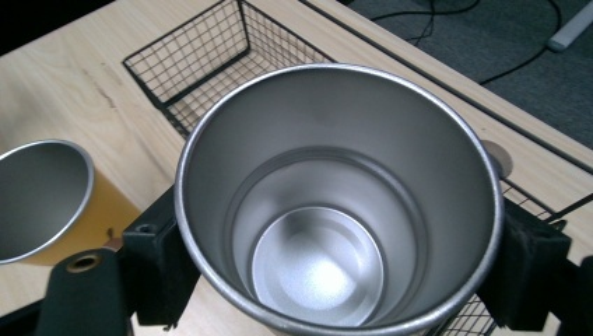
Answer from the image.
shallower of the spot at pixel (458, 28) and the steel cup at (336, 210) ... the steel cup at (336, 210)
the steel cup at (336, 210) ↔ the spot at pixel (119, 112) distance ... 0.345m
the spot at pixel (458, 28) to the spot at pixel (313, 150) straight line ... 1.578m
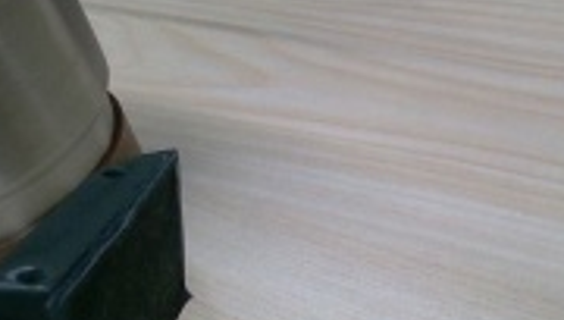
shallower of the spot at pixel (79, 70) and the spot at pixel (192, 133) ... the spot at pixel (79, 70)
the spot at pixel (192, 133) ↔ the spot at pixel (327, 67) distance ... 0.051m
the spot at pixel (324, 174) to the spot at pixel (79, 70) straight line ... 0.072m
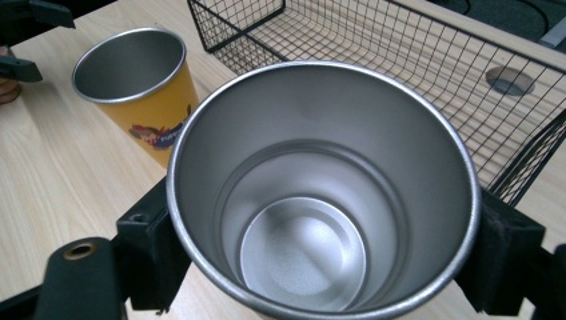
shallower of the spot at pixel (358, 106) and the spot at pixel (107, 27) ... the spot at pixel (358, 106)
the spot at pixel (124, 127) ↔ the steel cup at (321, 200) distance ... 0.179m
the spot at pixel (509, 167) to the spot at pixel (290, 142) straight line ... 0.259m
